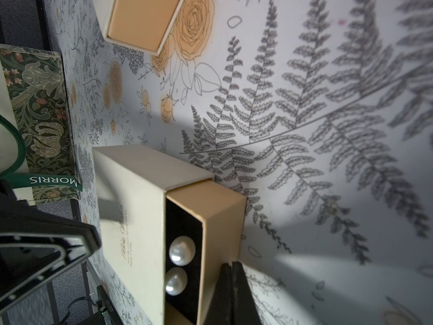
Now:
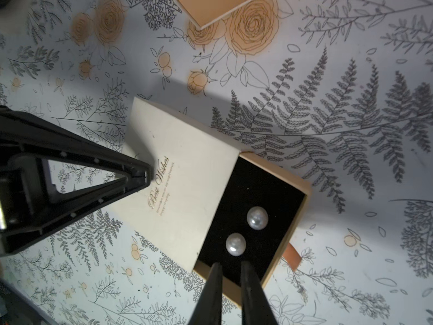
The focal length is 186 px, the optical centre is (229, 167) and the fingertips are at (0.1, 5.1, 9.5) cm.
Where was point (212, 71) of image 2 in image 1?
[174, 91]
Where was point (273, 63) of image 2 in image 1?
[218, 53]
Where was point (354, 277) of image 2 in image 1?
out of view
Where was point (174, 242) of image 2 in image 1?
[145, 297]
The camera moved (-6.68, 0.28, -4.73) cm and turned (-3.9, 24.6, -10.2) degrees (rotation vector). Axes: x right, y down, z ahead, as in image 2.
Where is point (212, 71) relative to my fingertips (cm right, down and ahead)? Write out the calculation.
Same point in image 1: (174, 91)
Lens distortion: small
Without the rotation = (174, 91) rotated by (3.9, -24.6, 10.2) degrees = (85, 34)
Disparity in x = 85 - 212 = -127 px
Pixels from centre = 85 - 229 = -144 px
Depth = (focal length × move right - pixels from centre × move ahead) / disparity = (186 × (-6.68) - (-144) × (-4.73)) / (-127) = (-1242.48 - 681.12) / (-127) = -1923.6 / (-127) = 15.1 cm
Right of the camera ≈ -1.3 cm
Down from the camera ≈ -7.3 cm
From the fingertips = (right, down, depth) - fingertips = (-1.3, -7.3, 15.1) - (0.1, 5.1, 9.5) = (-1.4, -12.4, 5.6) cm
Between the fingers? no
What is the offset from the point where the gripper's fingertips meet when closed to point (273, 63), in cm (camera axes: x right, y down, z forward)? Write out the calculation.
Same point in image 1: (218, 53)
Lens distortion: small
Without the rotation = (218, 53) rotated by (3.9, -24.6, 10.2) degrees = (154, 13)
Disparity in x = 154 - 273 = -119 px
Pixels from centre = 154 - 229 = -75 px
Depth = (focal length × move right - pixels from centre × move ahead) / disparity = (186 × (-6.68) - (-75) × (-4.73)) / (-119) = (-1242.48 - 354.75) / (-119) = -1597.23 / (-119) = 13.4 cm
Right of the camera ≈ 3.2 cm
Down from the camera ≈ -7.0 cm
From the fingertips = (right, down, depth) - fingertips = (3.2, -7.0, 13.4) - (0.1, 5.1, 9.5) = (3.1, -12.1, 3.9) cm
Between the fingers? no
